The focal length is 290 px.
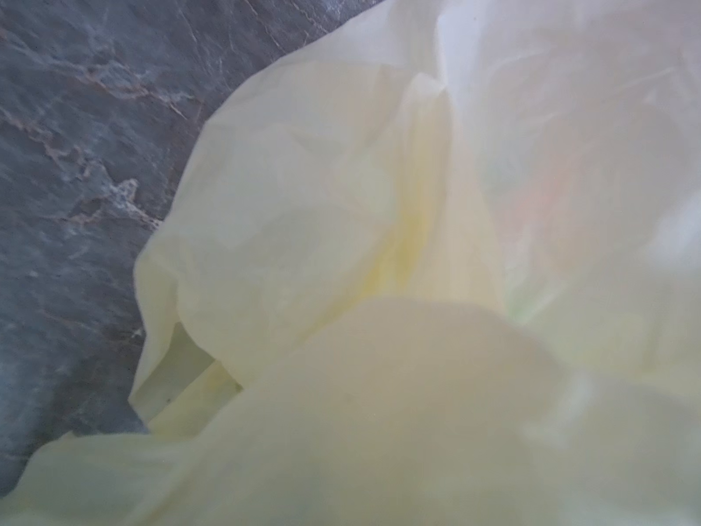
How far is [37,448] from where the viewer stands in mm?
80

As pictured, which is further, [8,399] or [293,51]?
[293,51]

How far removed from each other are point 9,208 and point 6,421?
0.051 meters

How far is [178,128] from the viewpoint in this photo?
0.094 m

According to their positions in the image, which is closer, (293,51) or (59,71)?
(59,71)

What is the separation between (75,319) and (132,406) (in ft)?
0.099

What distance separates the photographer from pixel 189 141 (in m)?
0.096

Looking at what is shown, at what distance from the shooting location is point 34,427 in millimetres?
79

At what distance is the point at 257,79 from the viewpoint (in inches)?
4.24

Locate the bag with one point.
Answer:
[427, 227]

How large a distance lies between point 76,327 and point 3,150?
0.046 m

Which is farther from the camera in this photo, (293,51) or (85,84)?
(293,51)

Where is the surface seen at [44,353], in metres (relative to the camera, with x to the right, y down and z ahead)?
(-0.083, 0.023, 0.079)

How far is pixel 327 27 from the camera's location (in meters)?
0.122

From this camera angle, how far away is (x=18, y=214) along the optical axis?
0.244 feet

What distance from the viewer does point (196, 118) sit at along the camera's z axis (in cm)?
9.7

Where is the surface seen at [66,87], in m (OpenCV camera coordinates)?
(-0.078, -0.045, 0.078)
